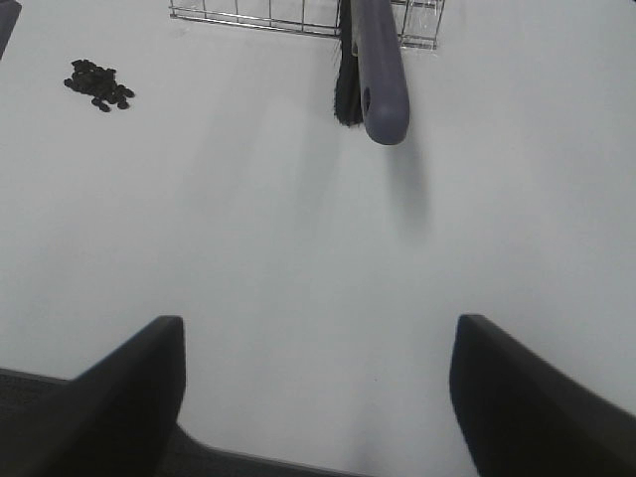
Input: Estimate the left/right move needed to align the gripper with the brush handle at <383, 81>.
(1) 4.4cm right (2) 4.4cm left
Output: 1
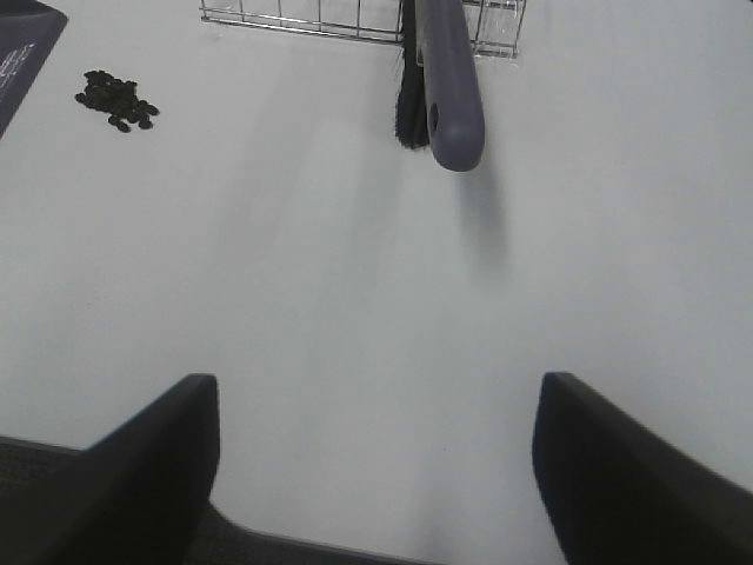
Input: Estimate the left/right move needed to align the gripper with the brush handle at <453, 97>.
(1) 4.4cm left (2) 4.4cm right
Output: 2
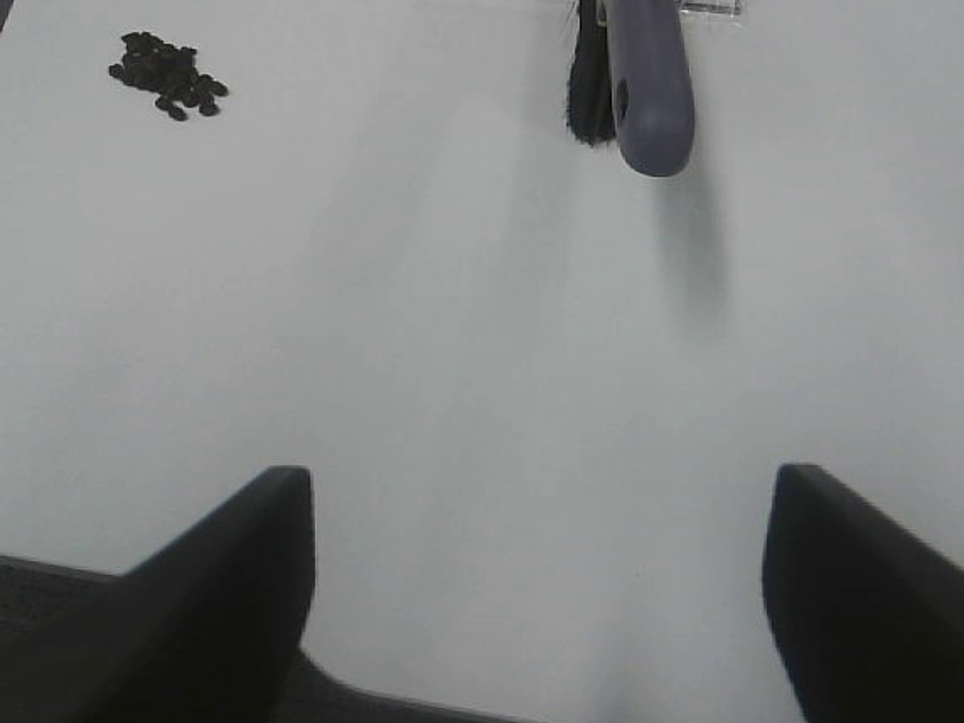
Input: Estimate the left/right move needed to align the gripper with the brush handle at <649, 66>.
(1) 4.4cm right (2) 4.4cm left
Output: 1
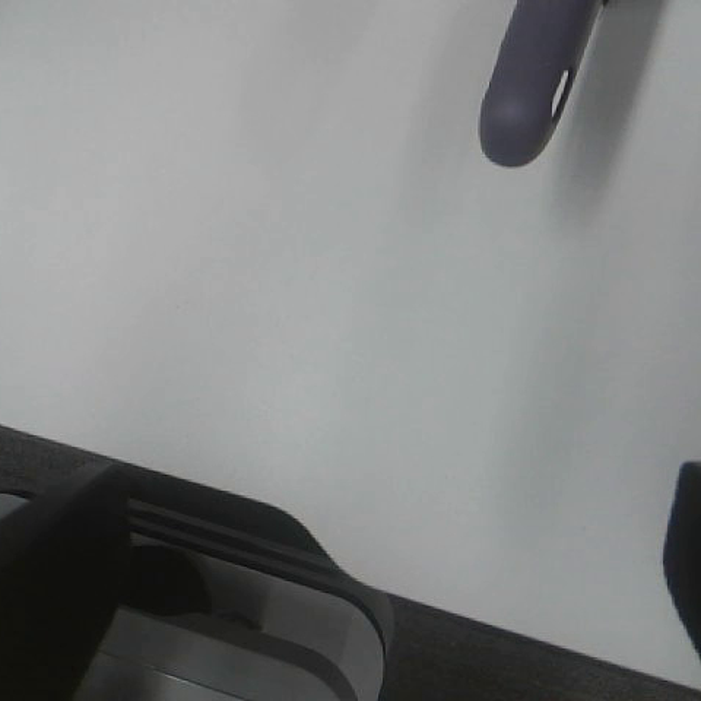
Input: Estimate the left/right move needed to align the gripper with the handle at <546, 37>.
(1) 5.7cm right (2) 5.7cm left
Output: 1
